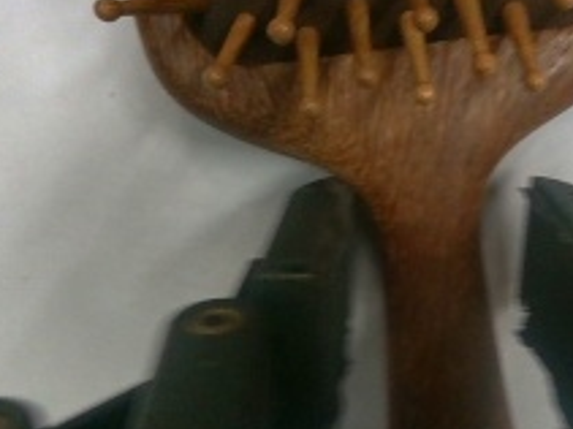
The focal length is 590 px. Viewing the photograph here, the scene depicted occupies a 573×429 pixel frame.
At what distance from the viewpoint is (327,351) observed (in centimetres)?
7.2

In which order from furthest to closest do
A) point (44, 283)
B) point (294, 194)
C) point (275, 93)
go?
point (44, 283), point (294, 194), point (275, 93)

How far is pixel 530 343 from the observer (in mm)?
90

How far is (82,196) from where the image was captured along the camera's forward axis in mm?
118

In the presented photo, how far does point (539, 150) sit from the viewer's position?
0.10m

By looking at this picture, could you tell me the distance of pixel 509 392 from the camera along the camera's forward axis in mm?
115

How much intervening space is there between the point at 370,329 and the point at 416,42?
0.05 meters

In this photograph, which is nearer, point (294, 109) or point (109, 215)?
point (294, 109)

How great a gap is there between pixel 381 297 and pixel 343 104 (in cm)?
3.6

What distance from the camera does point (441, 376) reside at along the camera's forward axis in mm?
86

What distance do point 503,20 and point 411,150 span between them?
0.02 metres

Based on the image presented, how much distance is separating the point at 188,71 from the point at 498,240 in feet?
0.19

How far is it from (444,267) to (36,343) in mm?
84

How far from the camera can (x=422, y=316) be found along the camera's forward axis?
0.284ft

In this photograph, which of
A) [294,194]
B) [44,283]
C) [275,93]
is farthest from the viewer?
[44,283]

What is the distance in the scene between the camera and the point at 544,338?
83mm

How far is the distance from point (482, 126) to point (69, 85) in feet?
0.25

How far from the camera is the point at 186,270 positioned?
0.12 m

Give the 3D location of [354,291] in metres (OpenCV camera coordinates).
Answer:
(0.012, 0.013, 0.100)

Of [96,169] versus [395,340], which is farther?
[96,169]

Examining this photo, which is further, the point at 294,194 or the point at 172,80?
the point at 294,194

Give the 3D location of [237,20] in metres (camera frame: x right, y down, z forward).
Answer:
(-0.006, -0.024, 0.075)

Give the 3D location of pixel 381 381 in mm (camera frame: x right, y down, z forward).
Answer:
(19, 34, 118)
